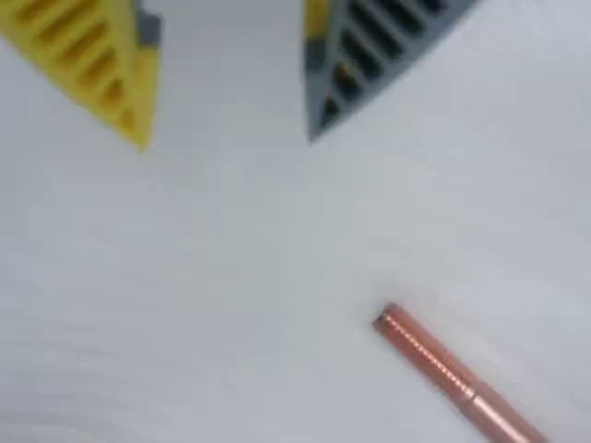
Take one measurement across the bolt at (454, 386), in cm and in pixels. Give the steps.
Physical span: about 1.6 cm
Edges: (446, 395), (469, 370)
Span in pixels = sqrt((469 - 446)^2 + (395 - 370)^2) = 34 px
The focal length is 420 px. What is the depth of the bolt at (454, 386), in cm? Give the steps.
Distance from the camera = focal length * physical span / span in pixels = 420 * 1.6 / 34 = 19.8 cm
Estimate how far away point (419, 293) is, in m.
0.198
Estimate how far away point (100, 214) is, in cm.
20.1
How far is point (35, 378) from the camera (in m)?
0.188
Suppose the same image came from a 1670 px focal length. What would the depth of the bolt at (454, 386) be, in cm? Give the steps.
Distance from the camera = focal length * physical span / span in pixels = 1670 * 1.6 / 34 = 78.6 cm
